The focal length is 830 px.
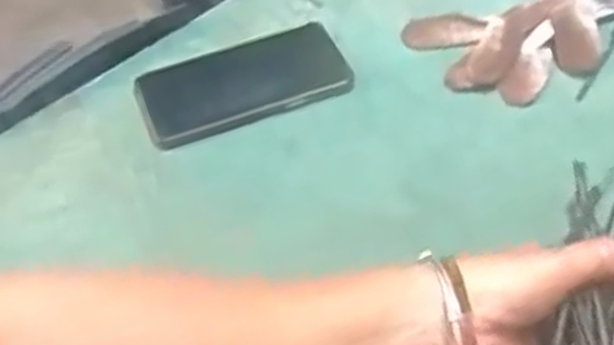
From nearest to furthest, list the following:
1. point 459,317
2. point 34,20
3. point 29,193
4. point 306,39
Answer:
point 459,317 < point 29,193 < point 306,39 < point 34,20

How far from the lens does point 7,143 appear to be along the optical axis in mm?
618

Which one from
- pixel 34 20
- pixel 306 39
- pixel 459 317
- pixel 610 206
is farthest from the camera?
pixel 34 20

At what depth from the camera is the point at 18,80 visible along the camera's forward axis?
66.7 centimetres

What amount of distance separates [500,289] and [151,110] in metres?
0.322

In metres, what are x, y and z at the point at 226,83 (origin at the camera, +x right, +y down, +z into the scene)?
(-0.064, -0.071, 0.654)

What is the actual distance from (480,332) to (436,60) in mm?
316

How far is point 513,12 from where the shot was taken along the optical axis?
2.247ft

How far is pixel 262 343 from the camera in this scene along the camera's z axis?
36.6 cm

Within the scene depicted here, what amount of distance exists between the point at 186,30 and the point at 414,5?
7.97 inches

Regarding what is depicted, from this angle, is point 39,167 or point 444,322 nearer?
point 444,322

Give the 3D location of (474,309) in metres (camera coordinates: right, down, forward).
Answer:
(0.079, 0.064, 0.414)

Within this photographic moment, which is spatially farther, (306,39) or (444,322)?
(306,39)

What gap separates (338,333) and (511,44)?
364 mm

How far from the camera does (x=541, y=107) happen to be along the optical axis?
25.27 inches

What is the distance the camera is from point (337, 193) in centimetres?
59.2

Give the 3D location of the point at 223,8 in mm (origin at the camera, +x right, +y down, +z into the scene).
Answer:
(-73, -142, 704)

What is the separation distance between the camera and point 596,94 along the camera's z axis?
0.640 m

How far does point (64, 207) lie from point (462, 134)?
0.969 ft

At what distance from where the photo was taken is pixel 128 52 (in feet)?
2.204

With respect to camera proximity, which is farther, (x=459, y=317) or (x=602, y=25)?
(x=602, y=25)

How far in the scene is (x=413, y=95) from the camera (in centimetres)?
65.2

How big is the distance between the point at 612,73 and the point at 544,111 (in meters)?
0.063
